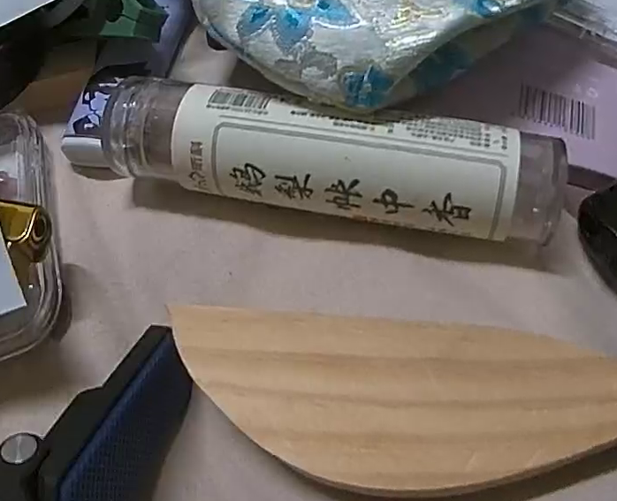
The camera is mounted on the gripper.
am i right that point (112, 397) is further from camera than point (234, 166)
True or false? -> False.
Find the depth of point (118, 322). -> Approximately 117 mm.
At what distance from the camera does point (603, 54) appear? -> Approximately 132 mm.
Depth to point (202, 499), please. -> Approximately 96 mm.
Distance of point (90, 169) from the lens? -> Approximately 139 mm.
